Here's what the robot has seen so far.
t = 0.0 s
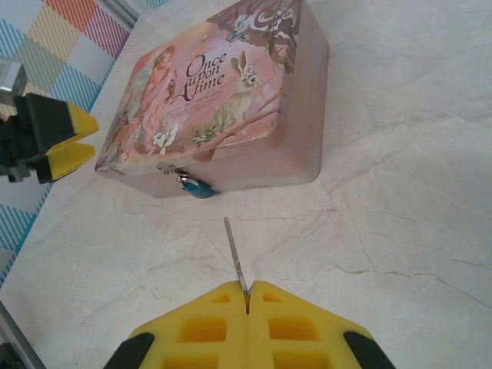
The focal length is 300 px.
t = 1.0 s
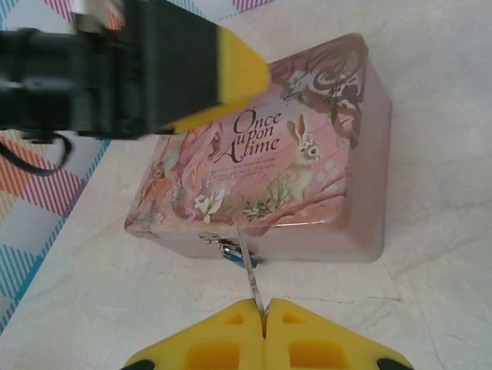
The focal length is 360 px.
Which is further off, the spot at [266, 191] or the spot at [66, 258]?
spot at [66, 258]
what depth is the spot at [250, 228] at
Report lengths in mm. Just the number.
268
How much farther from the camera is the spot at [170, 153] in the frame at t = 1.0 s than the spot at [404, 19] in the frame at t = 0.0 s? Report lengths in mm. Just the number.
99
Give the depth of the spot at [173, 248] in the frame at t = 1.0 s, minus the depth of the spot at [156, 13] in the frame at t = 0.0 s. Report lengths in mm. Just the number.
-309
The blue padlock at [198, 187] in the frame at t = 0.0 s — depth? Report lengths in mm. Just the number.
309
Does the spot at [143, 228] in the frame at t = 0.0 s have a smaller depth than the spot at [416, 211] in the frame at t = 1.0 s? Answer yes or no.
No
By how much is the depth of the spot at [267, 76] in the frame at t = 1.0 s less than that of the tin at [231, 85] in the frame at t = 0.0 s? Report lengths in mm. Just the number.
69
